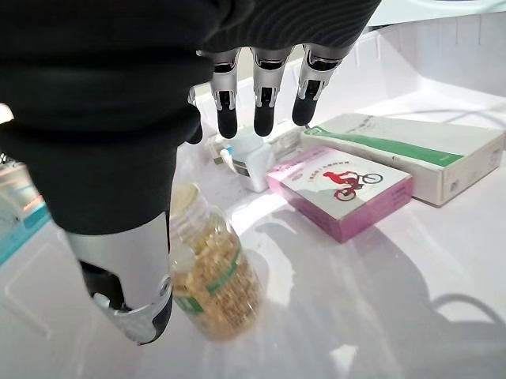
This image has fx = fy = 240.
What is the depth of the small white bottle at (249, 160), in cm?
30.6
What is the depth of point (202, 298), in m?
0.15
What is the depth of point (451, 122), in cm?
27.0
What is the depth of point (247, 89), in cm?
39.9
